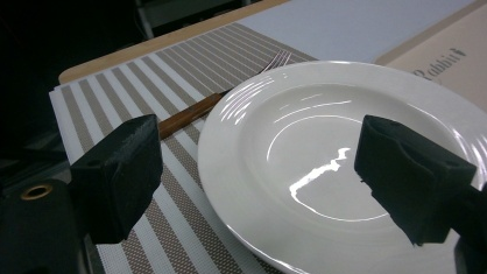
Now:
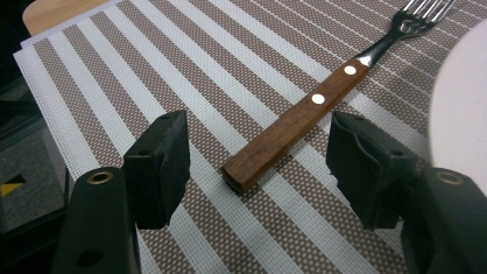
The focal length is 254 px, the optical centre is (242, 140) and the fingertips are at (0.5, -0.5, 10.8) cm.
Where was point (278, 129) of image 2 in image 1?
[167, 121]
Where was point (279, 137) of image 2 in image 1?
[166, 125]
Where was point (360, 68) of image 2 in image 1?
[217, 96]
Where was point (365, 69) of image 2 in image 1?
[220, 97]
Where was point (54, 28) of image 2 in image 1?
[74, 80]
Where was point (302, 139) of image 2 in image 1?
[181, 129]
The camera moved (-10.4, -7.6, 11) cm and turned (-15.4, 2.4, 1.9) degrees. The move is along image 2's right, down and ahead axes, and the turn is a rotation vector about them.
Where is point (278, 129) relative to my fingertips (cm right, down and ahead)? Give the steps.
Match in image 1: (167, 121)
Lens distortion: small
With the camera's turn undone = (167, 121) rotated by (15.4, -2.4, -1.9) degrees = (149, 51)
Disparity in x = 149 − 278 = -129 px
Pixels from centre = 149 − 242 = -93 px
Depth = (focal length × move right − pixels from centre × move ahead) / disparity = (254 × (-10.4) − (-93) × 11) / (-129) = (-2641.6 − (-1023)) / (-129) = -1618.6 / (-129) = 12.5 cm
Right of the camera = (x − centre x) × depth / focal length = (278 − 242) × 12.5 / 254 = 1.8 cm
Down from the camera = (y − centre y) × depth / focal length = (129 − 140) × 12.5 / 254 = -0.5 cm
Offset = (right, down, depth) − fingertips = (1.8, -0.5, 12.5) − (0.5, -0.5, 10.8) = (1.3, 0.0, 1.7) cm
Would closing now pinch that exact spot? no
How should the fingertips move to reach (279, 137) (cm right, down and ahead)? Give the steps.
Match in image 1: (166, 125)
Lens distortion: small
With the camera's turn undone = (166, 125) rotated by (15.4, -2.4, -1.9) degrees = (148, 56)
Disparity in x = 148 − 279 = -131 px
Pixels from centre = 148 − 242 = -94 px
Depth = (focal length × move right − pixels from centre × move ahead) / disparity = (254 × (-10.4) − (-94) × 11) / (-131) = (-2641.6 − (-1034)) / (-131) = -1607.6 / (-131) = 12.3 cm
Right of the camera = (x − centre x) × depth / focal length = (279 − 242) × 12.3 / 254 = 1.8 cm
Down from the camera = (y − centre y) × depth / focal length = (137 − 140) × 12.3 / 254 = -0.1 cm
Offset = (right, down, depth) − fingertips = (1.8, -0.1, 12.3) − (0.5, -0.5, 10.8) = (1.3, 0.4, 1.5) cm
Would closing now pinch that exact spot? maybe
